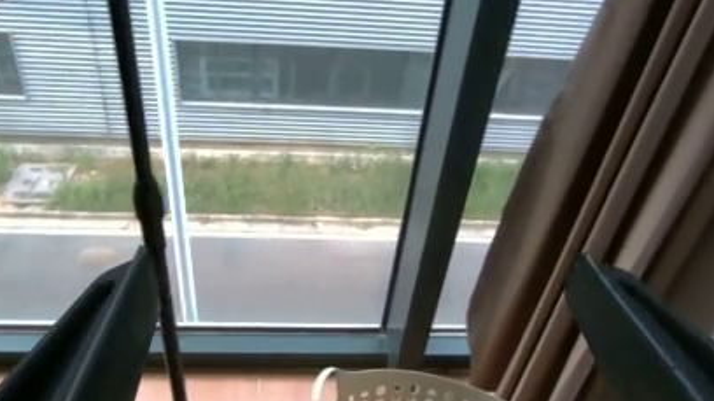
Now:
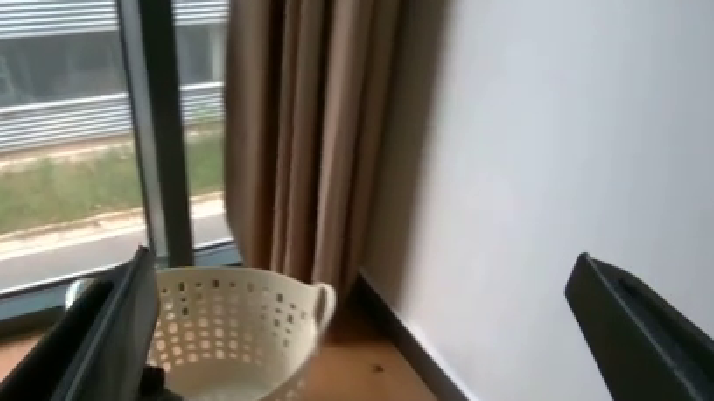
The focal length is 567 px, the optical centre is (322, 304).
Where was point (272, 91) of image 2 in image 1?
[572, 209]
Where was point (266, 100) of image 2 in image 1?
[563, 216]
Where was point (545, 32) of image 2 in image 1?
out of view
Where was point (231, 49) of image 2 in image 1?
[544, 156]
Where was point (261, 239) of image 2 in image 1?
[495, 339]
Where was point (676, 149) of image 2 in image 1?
out of view
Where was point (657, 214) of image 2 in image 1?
out of view
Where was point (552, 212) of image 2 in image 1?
out of view
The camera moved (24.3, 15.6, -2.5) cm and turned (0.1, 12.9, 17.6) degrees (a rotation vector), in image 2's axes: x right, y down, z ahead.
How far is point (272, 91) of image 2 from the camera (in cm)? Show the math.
Match in image 1: (572, 209)
Lens distortion: small
With the camera's turn undone = (572, 209) rotated by (-0.1, -12.9, -17.6) degrees = (396, 168)
Disparity in x = 396 − 272 = 124 px
Pixels from centre = 396 − 322 = 74 px
Depth = (focal length × move right − pixels from centre × move ahead) ÷ disparity = (567 × 24.3 − 74 × (-2.5)) ÷ 124 = (13778.1 − (-185)) ÷ 124 = 13963.1 ÷ 124 = 112.6 cm
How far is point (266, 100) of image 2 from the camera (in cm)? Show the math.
Match in image 1: (563, 216)
Lens distortion: small
With the camera's turn undone = (563, 216) rotated by (-0.1, -12.9, -17.6) degrees = (391, 176)
Disparity in x = 391 − 266 = 125 px
Pixels from centre = 391 − 322 = 69 px
Depth = (focal length × move right − pixels from centre × move ahead) ÷ disparity = (567 × 24.3 − 69 × (-2.5)) ÷ 125 = (13778.1 − (-172.5)) ÷ 125 = 13950.6 ÷ 125 = 111.6 cm
